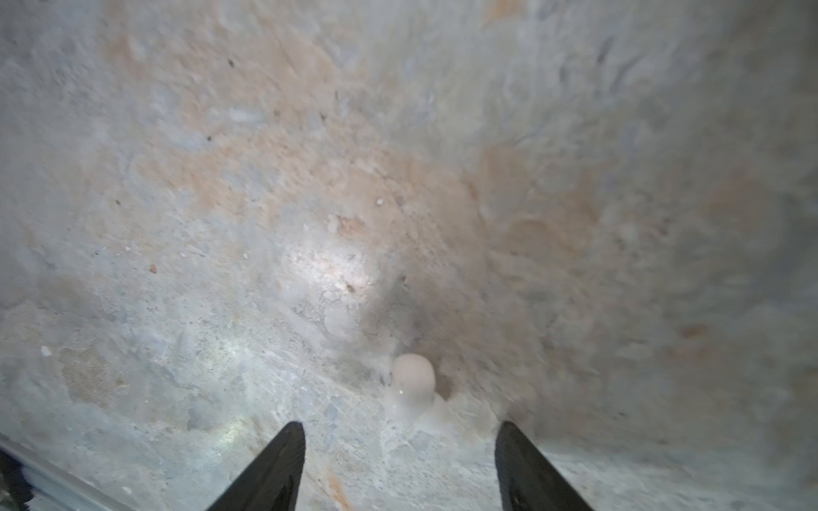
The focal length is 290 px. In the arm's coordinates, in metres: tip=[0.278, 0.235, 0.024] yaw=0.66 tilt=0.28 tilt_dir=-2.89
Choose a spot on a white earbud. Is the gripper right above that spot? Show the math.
White earbud: at (412, 376)
Where the gripper would land: (405, 408)
Gap right in the picture ~ 0.002 m
Gap up in the picture ~ 0.016 m
Picture right, in the arm's axes = (cos(yaw), sin(yaw)) = (cos(0.66), sin(0.66)) = (0.790, 0.613)
Picture up, in the arm's axes = (-sin(yaw), cos(yaw)) = (-0.613, 0.790)
Move = gap right * picture right + gap up * picture up = 0.002 * (0.790, 0.613) + 0.016 * (-0.613, 0.790) = (-0.008, 0.014) m
Goal = tip + move = (0.278, 0.235) + (-0.008, 0.014) = (0.270, 0.249) m
Distance to move = sqrt((-0.008)**2 + 0.014**2) = 0.016 m
Lined up (within 0.02 m)? 0.016 < 0.02, so yes
